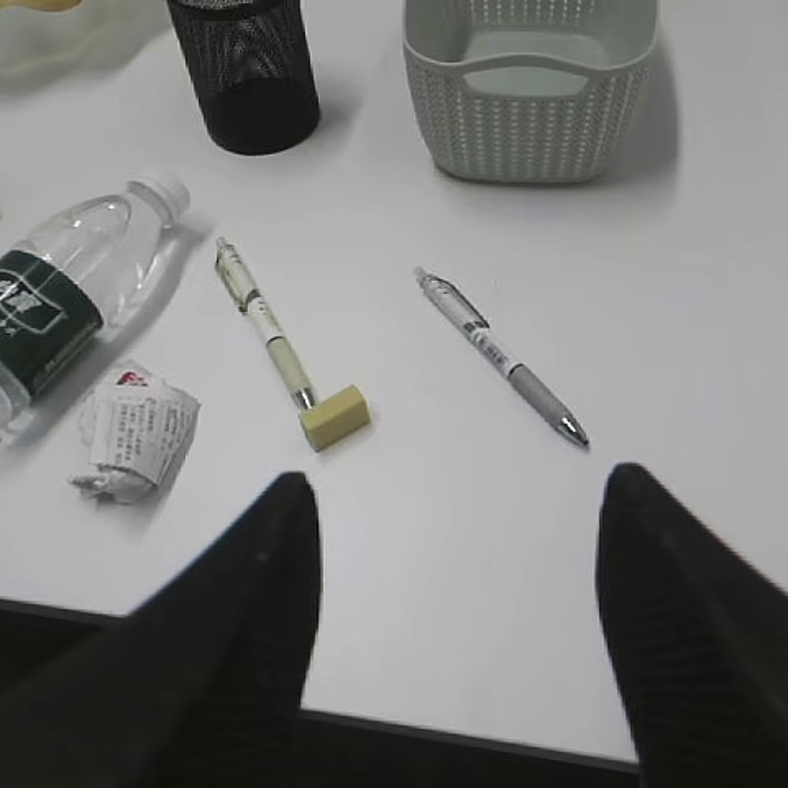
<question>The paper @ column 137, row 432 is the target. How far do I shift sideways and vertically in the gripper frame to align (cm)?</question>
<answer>left by 14.4; down by 10.8</answer>
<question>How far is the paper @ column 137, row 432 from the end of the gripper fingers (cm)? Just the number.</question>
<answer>29.0</answer>
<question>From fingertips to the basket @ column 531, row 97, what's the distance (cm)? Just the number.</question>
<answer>36.3</answer>
